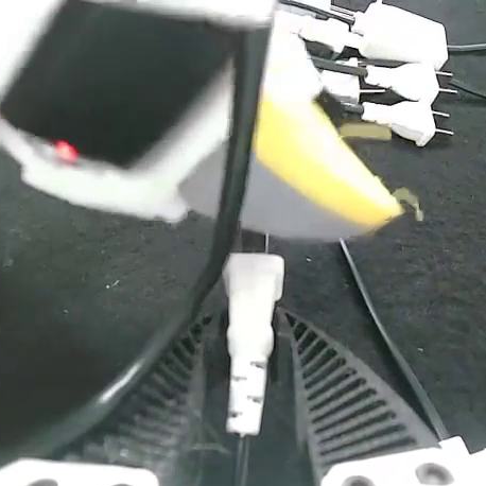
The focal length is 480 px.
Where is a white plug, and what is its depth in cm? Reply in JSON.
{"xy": [409, 119], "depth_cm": 24.5}
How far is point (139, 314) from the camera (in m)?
0.184
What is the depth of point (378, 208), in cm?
11.0
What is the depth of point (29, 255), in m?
0.186
